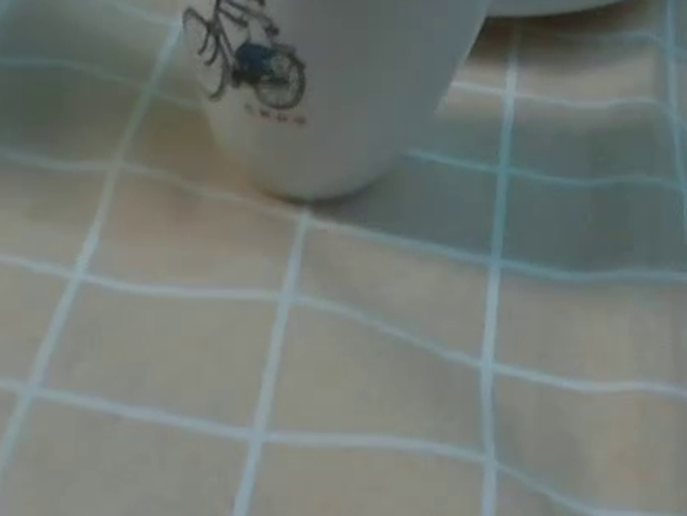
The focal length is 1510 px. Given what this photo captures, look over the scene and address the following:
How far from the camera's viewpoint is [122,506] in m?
0.288

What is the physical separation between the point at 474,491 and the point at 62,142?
0.143 meters

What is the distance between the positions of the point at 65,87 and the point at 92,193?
0.045m

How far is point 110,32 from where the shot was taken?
42.1cm

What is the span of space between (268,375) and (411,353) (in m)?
0.034

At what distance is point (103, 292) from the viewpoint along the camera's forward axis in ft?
1.103

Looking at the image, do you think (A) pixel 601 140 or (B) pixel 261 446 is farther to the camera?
(A) pixel 601 140

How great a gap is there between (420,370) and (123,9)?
0.522ft

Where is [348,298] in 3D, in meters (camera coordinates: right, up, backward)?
(0.001, -0.009, -0.346)

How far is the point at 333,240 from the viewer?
367 mm

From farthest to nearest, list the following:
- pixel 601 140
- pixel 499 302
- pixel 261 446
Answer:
pixel 601 140, pixel 499 302, pixel 261 446

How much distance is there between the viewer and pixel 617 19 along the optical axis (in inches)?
18.65

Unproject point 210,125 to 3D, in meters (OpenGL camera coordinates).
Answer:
(-0.035, 0.034, -0.396)

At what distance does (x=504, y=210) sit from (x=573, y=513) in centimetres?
10.4

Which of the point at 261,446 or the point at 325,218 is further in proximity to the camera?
the point at 325,218

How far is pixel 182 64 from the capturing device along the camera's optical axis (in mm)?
418

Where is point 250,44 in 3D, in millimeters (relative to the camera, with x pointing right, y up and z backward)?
(-21, 47, -338)

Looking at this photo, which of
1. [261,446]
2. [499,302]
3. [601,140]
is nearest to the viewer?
[261,446]

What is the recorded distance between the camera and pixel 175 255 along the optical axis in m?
0.351

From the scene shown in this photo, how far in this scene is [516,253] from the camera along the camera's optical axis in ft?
1.227

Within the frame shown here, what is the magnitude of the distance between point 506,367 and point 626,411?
2.8cm

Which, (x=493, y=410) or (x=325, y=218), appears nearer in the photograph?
(x=493, y=410)

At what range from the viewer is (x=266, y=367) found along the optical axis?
0.325 m
